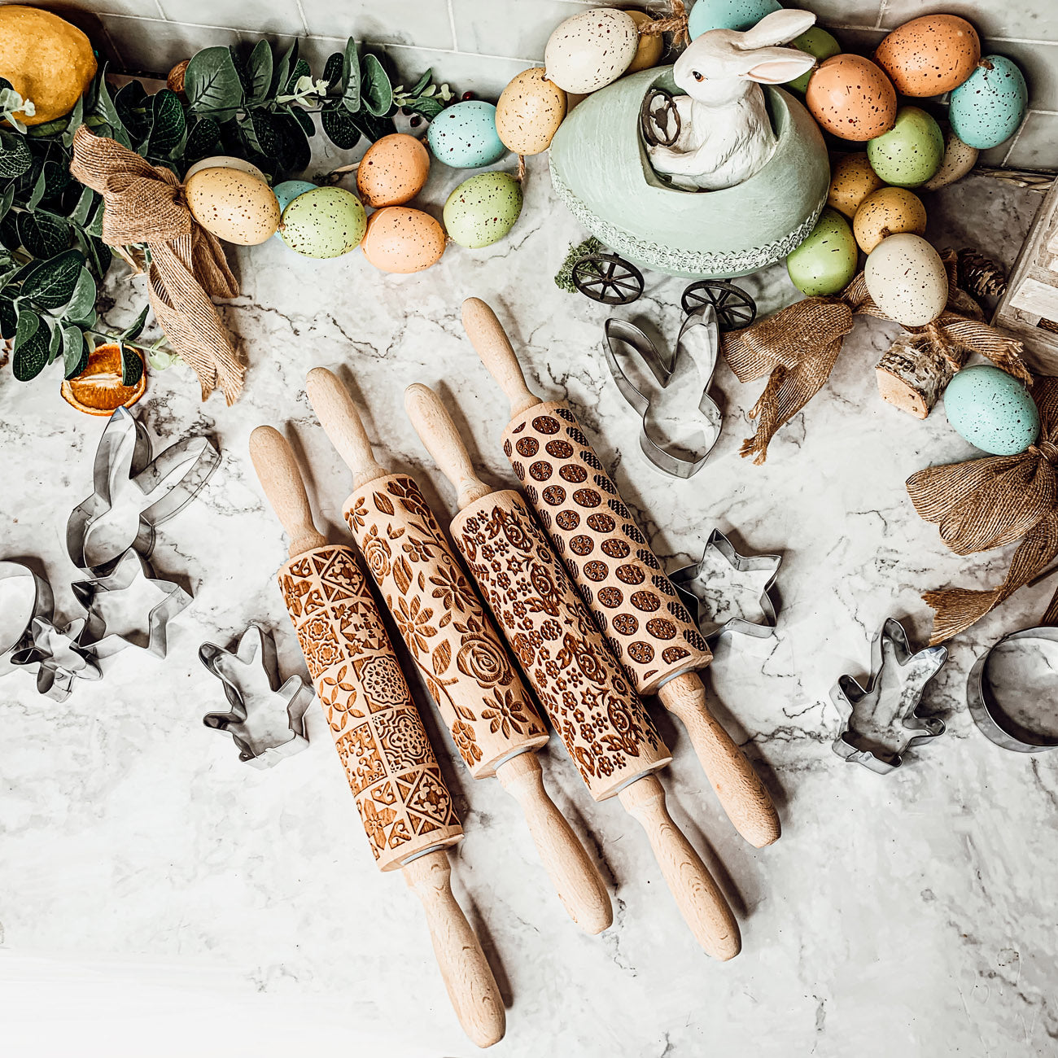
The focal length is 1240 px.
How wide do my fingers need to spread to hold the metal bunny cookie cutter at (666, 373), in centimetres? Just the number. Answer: 4.8
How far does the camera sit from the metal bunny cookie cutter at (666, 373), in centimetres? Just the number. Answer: 61.7
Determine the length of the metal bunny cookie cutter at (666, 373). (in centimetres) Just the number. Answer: 8.0
